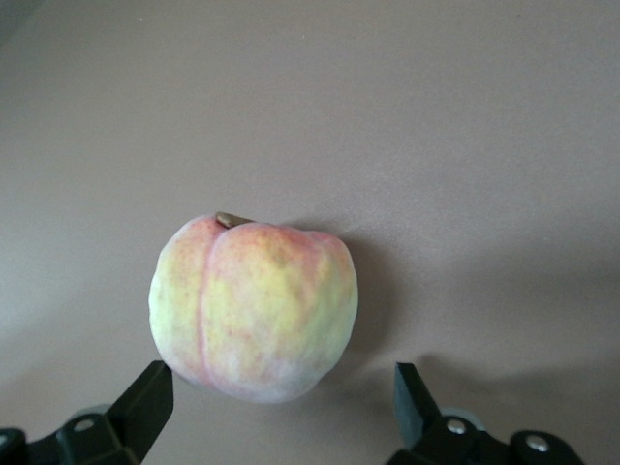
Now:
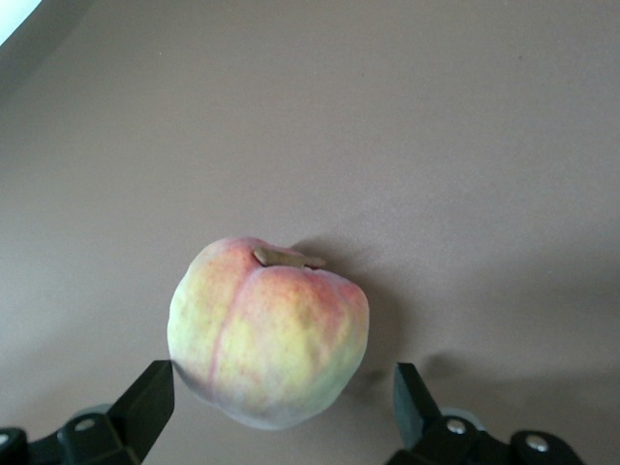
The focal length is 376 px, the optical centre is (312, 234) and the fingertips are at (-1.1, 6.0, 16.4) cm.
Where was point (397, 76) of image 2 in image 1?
[390, 38]
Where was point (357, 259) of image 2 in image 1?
[348, 230]
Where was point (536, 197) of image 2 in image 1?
[533, 161]
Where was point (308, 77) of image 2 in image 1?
[296, 41]
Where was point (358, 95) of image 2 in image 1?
[349, 59]
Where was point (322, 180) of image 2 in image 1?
[311, 150]
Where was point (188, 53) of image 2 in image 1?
[171, 19]
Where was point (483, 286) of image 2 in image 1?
[478, 255]
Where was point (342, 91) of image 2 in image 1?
[332, 55]
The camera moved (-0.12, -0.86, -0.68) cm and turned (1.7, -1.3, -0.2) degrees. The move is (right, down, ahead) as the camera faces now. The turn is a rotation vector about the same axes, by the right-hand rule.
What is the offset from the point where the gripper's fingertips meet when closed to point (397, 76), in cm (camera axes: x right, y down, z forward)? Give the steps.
Match in image 1: (390, 38)
Lens distortion: small
With the camera's turn undone = (390, 38) rotated by (-1.7, 1.3, 0.2) degrees = (398, 51)
Disparity in y = 51 - 76 = -25 px
Pixels from centre = 51 - 234 = -183 px
Depth = (focal length * move down - pixels from centre * move ahead) / disparity = (376 * (-0.86) - (-183) * (-0.68)) / (-25) = (-323.36 - 124.44) / (-25) = -447.8 / (-25) = 17.9 cm
Right of the camera = (x - centre x) * depth / focal length = (397 - 312) * 17.9 / 376 = 4.0 cm
Down from the camera = (y - centre y) * depth / focal length = (76 - 234) * 17.9 / 376 = -7.5 cm
Offset = (right, down, depth) - fingertips = (4.0, -7.5, 17.9) - (-1.1, 6.0, 16.4) = (5.1, -13.5, 1.5) cm
Between the fingers? no
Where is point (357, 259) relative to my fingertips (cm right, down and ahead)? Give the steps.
Match in image 1: (348, 230)
Lens distortion: small
With the camera's turn undone = (348, 230) rotated by (-1.7, 1.3, 0.2) degrees = (357, 241)
Disparity in y = 241 - 259 = -18 px
Pixels from centre = 241 - 234 = 7 px
Depth = (focal length * move down - pixels from centre * move ahead) / disparity = (376 * (-0.86) - 7 * (-0.68)) / (-18) = (-323.36 - (-4.76)) / (-18) = -318.6 / (-18) = 17.7 cm
Right of the camera = (x - centre x) * depth / focal length = (357 - 312) * 17.7 / 376 = 2.1 cm
Down from the camera = (y - centre y) * depth / focal length = (259 - 234) * 17.7 / 376 = 1.2 cm
Offset = (right, down, depth) - fingertips = (2.1, 1.2, 17.7) - (-1.1, 6.0, 16.4) = (3.2, -4.8, 1.3) cm
Between the fingers? no
